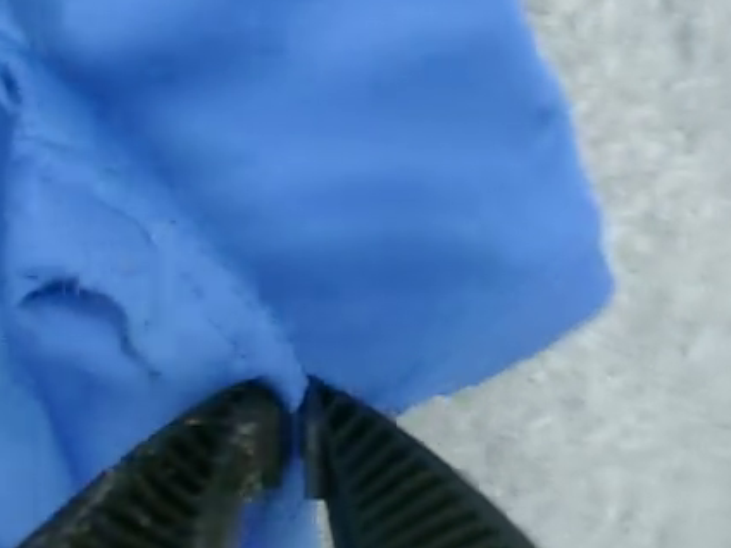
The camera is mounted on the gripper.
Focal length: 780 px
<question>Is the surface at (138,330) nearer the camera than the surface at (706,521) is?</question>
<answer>Yes</answer>
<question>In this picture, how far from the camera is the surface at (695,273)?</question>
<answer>Estimated at 260 mm.</answer>
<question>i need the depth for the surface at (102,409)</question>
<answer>Looks like 141 mm.</answer>
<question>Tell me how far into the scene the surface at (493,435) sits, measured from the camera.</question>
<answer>About 243 mm from the camera.</answer>
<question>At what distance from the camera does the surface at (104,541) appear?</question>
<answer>It's roughly 91 mm from the lens.</answer>
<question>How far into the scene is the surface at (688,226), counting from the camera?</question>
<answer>I'd estimate 251 mm.</answer>
